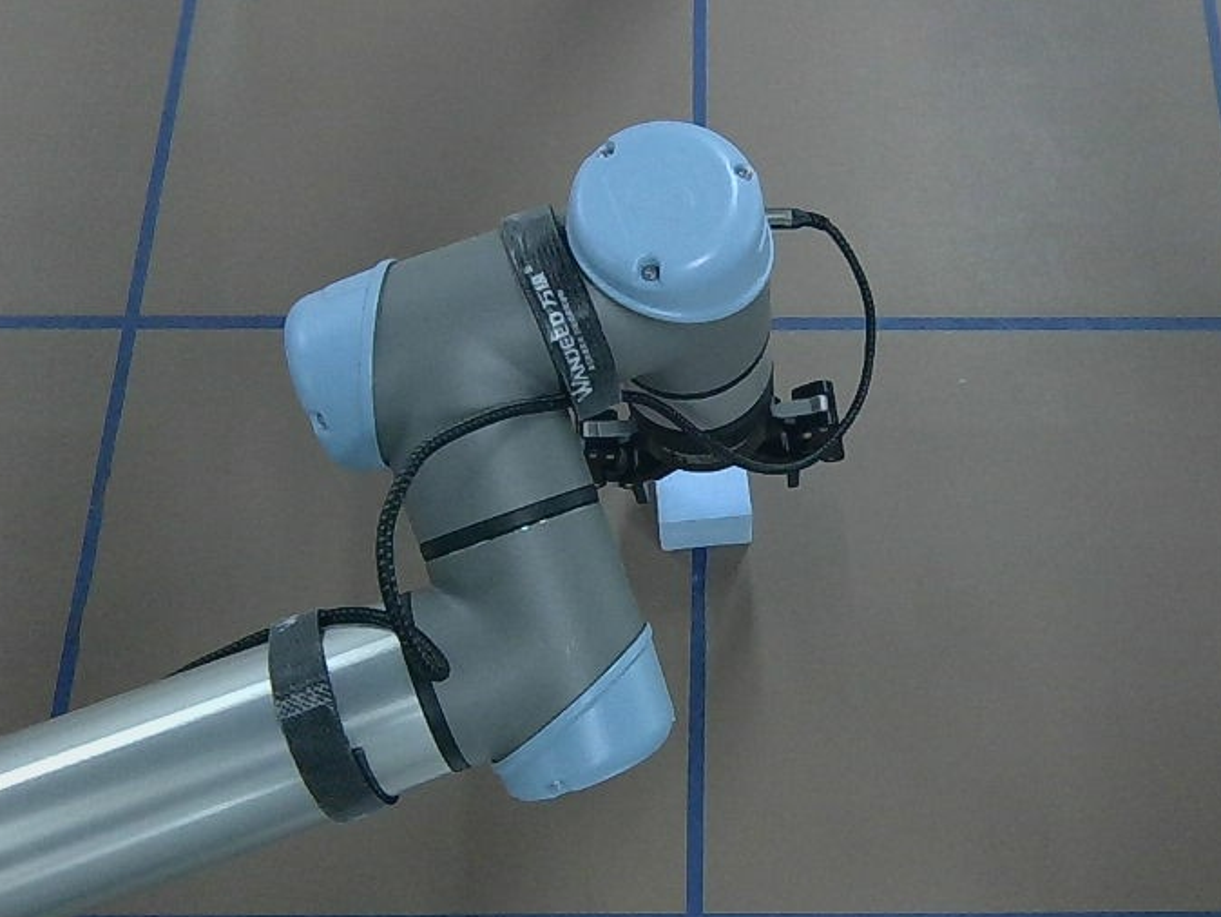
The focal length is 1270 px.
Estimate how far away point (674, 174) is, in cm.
47.5
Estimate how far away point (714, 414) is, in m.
0.590
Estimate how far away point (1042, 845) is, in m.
0.777
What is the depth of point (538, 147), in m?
0.948
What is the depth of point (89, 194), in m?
0.932
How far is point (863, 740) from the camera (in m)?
0.795
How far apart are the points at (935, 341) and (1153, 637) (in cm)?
24.9
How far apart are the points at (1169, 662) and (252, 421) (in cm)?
63.3
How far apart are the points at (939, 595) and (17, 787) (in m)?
0.541
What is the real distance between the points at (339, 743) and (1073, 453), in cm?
55.9
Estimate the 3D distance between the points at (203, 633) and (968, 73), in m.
0.686
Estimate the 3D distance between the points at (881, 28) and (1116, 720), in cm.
55.4
